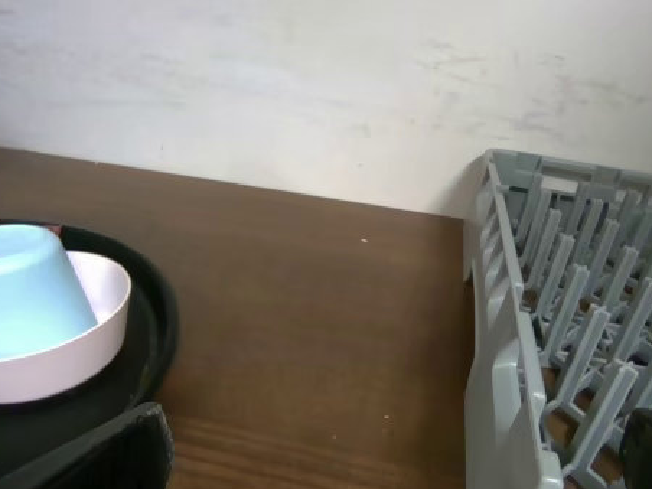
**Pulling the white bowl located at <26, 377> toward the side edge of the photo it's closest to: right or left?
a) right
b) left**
b)

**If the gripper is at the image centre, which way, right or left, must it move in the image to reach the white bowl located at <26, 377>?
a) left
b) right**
a)

